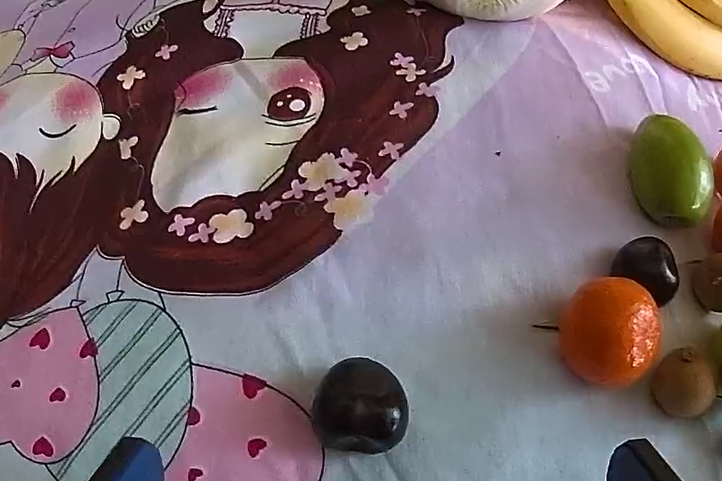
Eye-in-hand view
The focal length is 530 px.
The lone dark cherry measures 2.8 cm across.
